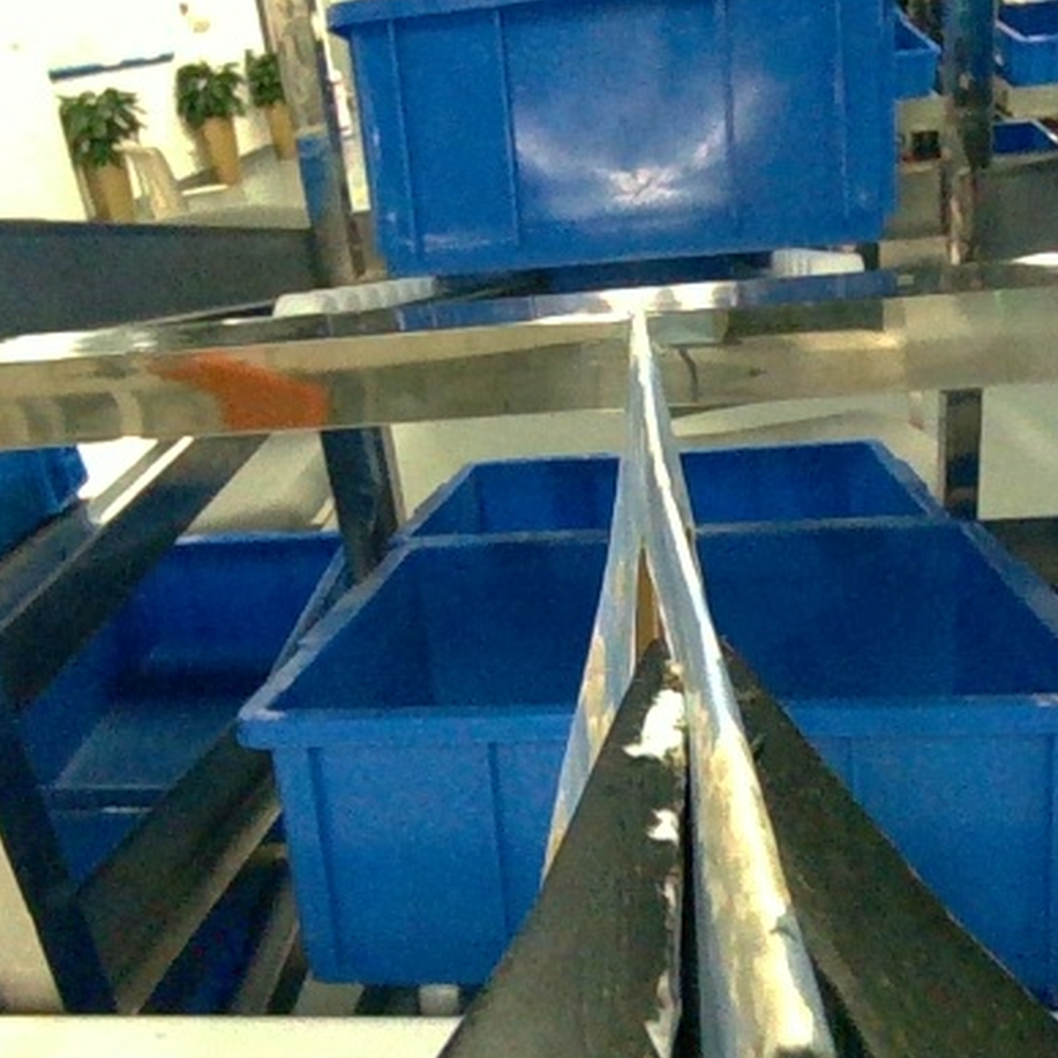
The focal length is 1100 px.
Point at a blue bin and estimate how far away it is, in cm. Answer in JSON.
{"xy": [663, 110], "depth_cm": 66.7}
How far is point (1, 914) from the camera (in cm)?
53.8
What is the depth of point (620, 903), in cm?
6.7
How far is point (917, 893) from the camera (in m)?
0.069
